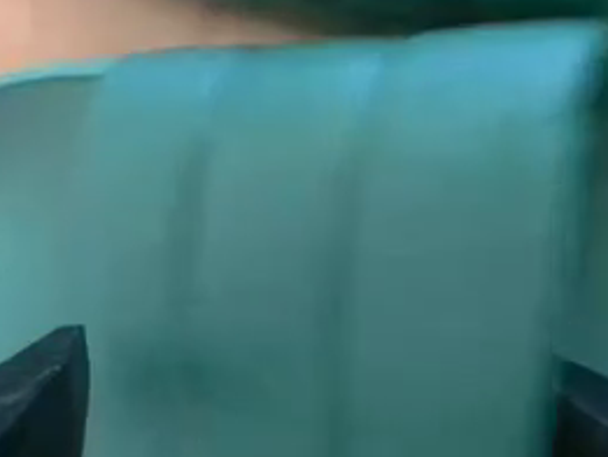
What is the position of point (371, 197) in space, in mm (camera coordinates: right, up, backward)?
(7, 4, -90)

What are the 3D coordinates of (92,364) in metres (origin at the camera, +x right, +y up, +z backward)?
(-0.032, -0.020, -0.110)

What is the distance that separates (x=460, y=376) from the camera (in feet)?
0.28

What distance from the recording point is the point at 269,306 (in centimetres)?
9.6

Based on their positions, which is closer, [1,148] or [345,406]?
[345,406]

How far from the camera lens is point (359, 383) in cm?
9.1

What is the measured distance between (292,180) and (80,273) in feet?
0.13

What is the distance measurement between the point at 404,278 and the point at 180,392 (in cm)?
3.6

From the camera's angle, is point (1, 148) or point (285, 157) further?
point (1, 148)

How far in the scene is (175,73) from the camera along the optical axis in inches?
4.23

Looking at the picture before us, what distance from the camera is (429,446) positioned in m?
0.09

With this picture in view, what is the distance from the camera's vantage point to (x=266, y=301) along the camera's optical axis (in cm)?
9.6

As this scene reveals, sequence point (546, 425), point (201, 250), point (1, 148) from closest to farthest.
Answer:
point (546, 425) < point (201, 250) < point (1, 148)

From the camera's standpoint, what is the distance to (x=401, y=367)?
0.09 meters

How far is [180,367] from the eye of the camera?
10.3 cm

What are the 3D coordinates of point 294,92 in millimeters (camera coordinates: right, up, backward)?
(-2, 17, -98)

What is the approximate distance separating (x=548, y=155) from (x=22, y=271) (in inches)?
3.92

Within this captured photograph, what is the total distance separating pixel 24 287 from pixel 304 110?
0.07 meters

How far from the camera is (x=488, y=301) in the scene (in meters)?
0.08

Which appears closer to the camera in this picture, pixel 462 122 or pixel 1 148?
pixel 462 122

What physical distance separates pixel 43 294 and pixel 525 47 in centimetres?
9.5

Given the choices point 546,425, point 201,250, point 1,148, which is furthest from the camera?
point 1,148

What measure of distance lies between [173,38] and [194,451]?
9.8cm
